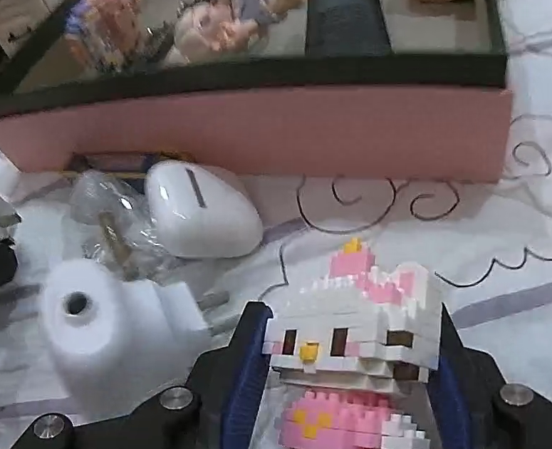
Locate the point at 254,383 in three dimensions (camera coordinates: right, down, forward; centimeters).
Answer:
(-0.6, 3.6, 9.5)

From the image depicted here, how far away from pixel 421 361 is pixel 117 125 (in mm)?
161

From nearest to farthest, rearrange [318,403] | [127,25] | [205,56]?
[318,403]
[205,56]
[127,25]

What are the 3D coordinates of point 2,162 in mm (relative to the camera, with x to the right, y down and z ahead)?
(-198, -41, 269)

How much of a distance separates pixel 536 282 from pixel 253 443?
0.108 metres

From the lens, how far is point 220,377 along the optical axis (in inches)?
3.45

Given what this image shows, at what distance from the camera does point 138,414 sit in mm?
76

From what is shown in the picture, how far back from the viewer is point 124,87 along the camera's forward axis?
16.7 cm

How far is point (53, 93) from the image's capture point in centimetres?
18.4

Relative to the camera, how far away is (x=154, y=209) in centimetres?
16.1

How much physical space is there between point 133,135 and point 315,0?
13.1 centimetres

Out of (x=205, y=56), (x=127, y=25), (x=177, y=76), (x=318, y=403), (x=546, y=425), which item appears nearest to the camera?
(x=546, y=425)

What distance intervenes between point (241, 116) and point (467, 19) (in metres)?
0.148

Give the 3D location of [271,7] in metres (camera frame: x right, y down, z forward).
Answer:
(-0.005, -0.103, 0.193)

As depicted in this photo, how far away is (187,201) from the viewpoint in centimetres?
15.5

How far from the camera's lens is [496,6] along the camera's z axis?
0.411 ft

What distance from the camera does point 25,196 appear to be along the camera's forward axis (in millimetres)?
238

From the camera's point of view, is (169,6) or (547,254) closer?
(547,254)

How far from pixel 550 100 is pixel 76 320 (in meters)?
0.207

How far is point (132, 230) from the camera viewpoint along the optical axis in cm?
17.3

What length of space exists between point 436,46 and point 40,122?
210 mm

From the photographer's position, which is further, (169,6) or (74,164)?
(169,6)

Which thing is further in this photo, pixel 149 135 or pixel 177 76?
pixel 149 135
